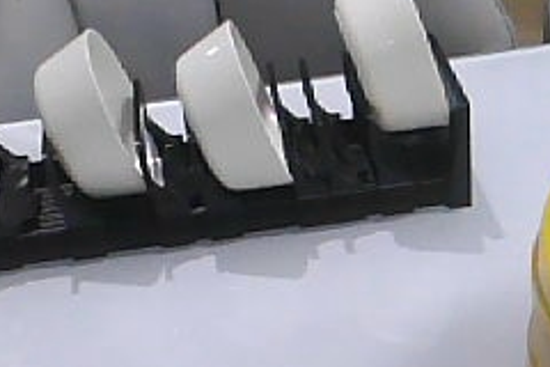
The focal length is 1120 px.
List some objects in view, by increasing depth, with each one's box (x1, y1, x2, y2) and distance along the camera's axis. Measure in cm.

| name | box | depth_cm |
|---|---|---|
| white cup | [176, 21, 293, 190] | 71.4 |
| white cup | [34, 30, 144, 197] | 72.1 |

